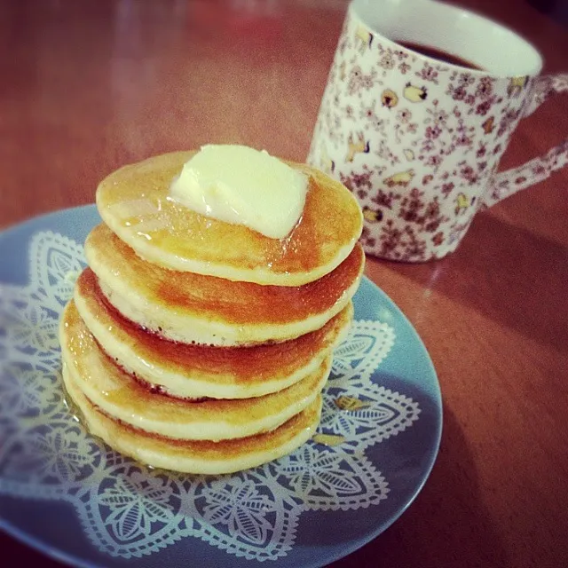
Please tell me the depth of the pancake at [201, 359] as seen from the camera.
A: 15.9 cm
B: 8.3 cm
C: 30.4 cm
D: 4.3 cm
C
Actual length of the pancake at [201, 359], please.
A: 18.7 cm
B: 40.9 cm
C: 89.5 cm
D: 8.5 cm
D
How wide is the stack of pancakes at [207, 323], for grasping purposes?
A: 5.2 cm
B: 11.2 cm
B
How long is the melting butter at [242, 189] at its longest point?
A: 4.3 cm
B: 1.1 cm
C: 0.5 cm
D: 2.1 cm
A
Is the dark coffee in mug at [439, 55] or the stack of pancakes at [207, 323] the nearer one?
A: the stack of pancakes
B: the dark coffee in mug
A
